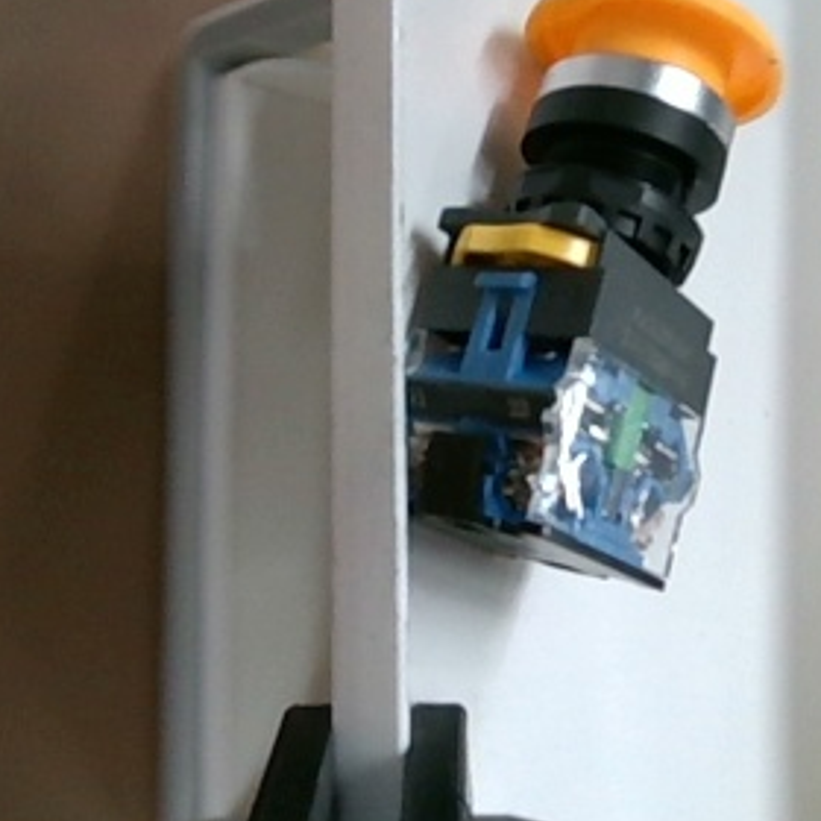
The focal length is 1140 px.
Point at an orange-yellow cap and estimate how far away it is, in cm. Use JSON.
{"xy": [649, 16], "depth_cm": 19.0}
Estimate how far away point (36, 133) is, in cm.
34.7
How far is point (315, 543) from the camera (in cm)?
37.8
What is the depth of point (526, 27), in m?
0.204
